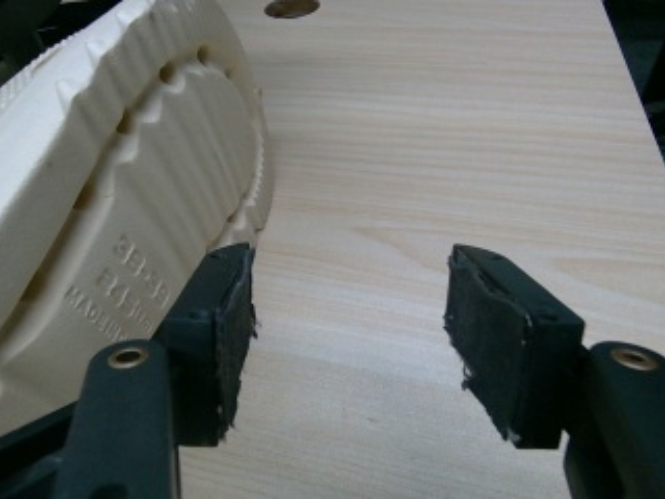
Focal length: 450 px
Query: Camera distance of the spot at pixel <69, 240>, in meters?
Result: 0.115 m
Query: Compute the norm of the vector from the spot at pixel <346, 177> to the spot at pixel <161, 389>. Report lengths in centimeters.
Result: 19.3 cm
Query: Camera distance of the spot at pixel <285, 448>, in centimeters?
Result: 15.2 cm
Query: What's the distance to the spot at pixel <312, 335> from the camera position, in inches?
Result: 7.1 in
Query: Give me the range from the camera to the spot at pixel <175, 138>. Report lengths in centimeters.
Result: 15.0 cm
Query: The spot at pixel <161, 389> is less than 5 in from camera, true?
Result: yes
